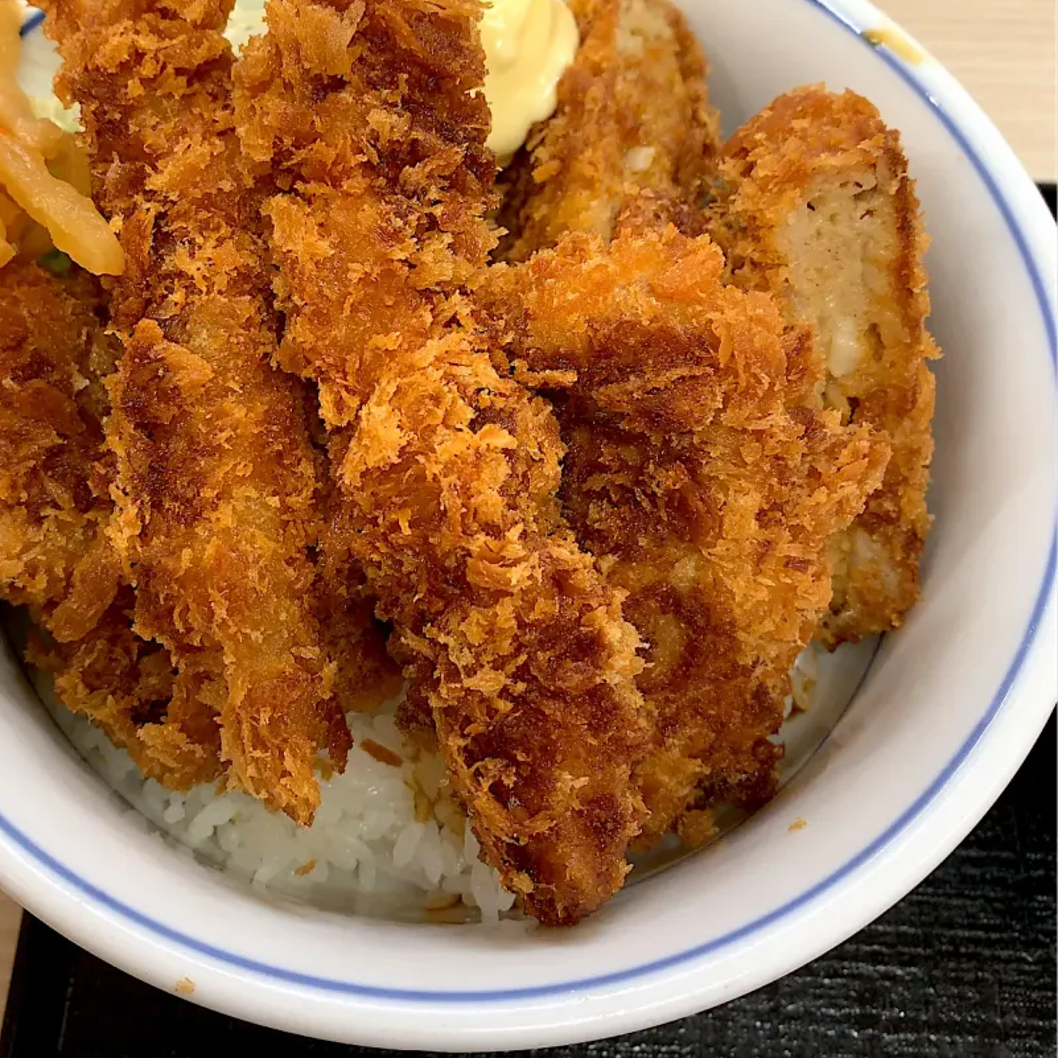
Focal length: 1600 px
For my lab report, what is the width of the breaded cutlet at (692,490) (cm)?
4.0 centimetres
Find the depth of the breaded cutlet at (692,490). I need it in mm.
199 millimetres
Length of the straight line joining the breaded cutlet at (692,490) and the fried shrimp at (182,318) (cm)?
6.8 centimetres
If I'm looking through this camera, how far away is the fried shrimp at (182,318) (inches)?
8.0 inches
